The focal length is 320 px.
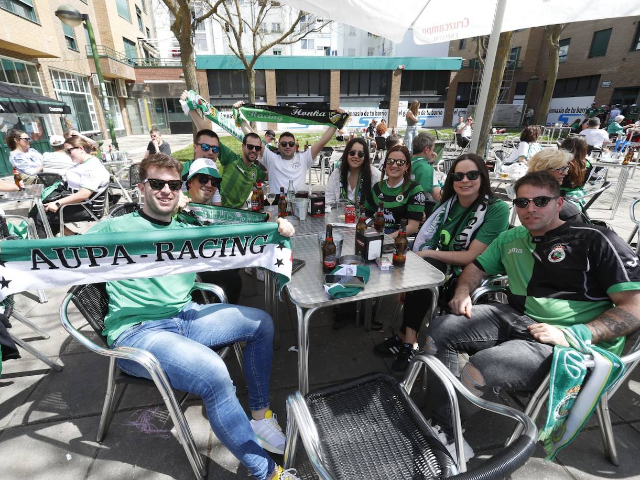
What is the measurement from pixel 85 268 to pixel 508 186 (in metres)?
5.31

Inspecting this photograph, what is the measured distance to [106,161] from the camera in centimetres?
847

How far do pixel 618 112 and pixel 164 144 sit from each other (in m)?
23.5

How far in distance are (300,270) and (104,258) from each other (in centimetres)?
114

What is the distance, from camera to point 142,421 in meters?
2.13

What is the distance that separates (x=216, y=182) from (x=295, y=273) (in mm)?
1347

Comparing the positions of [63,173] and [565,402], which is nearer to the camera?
[565,402]

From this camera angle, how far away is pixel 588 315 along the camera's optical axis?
192cm

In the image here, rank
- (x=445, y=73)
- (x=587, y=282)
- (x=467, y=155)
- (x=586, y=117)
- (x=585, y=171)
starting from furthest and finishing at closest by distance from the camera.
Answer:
(x=445, y=73) → (x=586, y=117) → (x=585, y=171) → (x=467, y=155) → (x=587, y=282)

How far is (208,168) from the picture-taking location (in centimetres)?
279

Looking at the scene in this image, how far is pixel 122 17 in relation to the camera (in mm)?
22528

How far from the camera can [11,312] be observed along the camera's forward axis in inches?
94.5

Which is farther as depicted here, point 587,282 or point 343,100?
point 343,100

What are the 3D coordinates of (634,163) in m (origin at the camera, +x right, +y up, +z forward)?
(6.15, 1.51, 6.67)

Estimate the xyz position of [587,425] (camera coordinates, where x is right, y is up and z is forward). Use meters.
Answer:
(1.71, -1.19, 2.17)

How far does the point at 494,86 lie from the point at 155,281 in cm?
906

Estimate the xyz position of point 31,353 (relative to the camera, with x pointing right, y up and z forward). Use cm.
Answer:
(-231, -91, 249)

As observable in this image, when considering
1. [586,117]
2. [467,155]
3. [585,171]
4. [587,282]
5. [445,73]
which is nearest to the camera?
[587,282]

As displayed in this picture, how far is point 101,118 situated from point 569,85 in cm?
3589

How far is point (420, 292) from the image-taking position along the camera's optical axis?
8.20 feet

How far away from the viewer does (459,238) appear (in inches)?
106

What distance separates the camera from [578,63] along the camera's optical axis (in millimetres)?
26617

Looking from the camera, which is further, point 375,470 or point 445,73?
point 445,73
